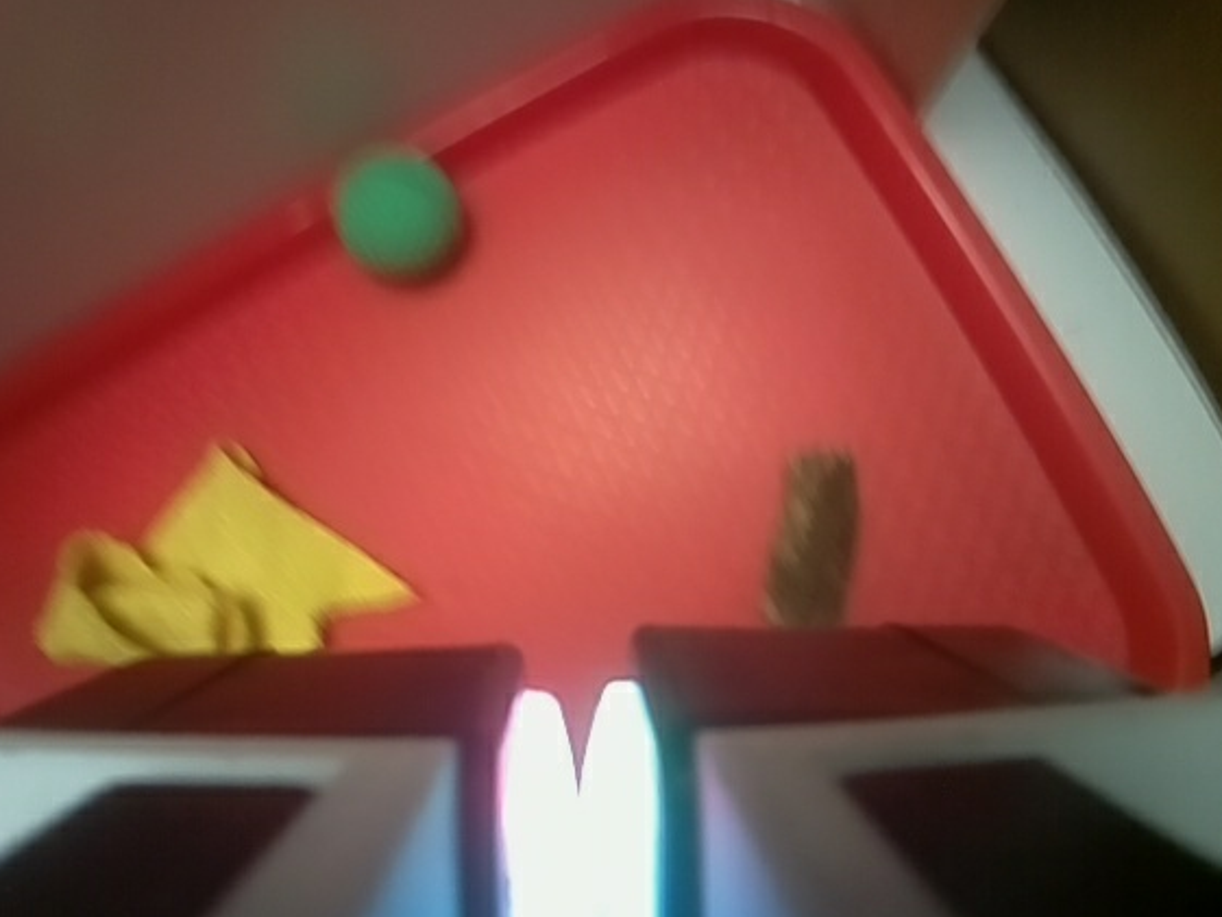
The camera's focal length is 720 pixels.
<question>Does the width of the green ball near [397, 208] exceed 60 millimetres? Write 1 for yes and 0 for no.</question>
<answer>0</answer>
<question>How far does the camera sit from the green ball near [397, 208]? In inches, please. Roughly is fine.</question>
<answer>8 inches.</answer>
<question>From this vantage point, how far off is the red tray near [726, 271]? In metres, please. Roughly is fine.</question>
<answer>0.23 metres.</answer>
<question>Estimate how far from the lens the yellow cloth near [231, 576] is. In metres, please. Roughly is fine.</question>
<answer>0.23 metres.</answer>
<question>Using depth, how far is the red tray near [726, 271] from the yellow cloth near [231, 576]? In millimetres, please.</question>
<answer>186 millimetres.</answer>
